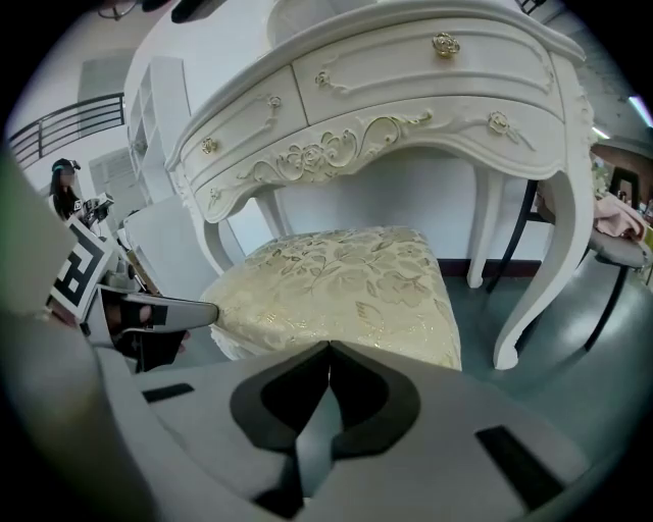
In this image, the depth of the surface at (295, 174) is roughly 0.235 m.
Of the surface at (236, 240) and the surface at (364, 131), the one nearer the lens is the surface at (364, 131).
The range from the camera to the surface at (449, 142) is 0.132 m.
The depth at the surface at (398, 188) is 0.565 m.
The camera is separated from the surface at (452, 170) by 0.446 m.
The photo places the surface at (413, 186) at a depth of 0.538 m.
